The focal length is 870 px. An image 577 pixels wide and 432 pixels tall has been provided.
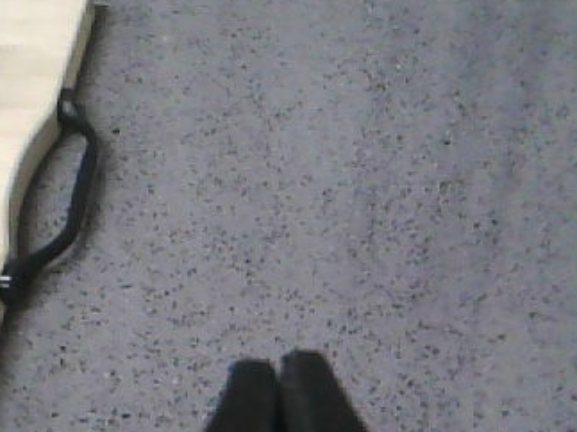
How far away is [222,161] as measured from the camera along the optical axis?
376 millimetres

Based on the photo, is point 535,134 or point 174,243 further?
point 535,134

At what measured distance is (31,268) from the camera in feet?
1.059

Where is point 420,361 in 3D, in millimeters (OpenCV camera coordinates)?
(46, 51, 307)

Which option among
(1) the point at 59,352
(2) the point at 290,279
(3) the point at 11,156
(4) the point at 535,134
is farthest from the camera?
(4) the point at 535,134

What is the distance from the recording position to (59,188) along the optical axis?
14.36 inches

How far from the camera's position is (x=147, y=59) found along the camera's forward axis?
0.424 m

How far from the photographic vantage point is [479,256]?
33.9 centimetres

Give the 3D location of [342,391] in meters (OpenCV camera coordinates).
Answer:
(0.006, 0.020, 0.102)

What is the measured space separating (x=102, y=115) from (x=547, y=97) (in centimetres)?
20.4

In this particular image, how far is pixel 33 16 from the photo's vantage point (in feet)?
1.371

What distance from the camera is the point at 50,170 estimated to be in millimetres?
373

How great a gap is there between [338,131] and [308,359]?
281 millimetres

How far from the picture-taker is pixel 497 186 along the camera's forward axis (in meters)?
0.364

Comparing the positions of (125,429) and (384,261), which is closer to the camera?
(125,429)

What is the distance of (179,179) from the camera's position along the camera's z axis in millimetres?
368

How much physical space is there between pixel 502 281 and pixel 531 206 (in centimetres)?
4.2

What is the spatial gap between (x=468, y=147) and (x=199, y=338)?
148 millimetres

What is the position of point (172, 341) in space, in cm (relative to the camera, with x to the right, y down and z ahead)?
(-4.1, 4.5, 31.3)

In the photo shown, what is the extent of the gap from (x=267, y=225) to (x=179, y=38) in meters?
0.134

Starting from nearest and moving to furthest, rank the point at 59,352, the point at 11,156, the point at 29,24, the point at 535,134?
the point at 59,352 < the point at 11,156 < the point at 535,134 < the point at 29,24

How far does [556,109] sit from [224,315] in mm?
183

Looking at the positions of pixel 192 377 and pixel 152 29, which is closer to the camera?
pixel 192 377
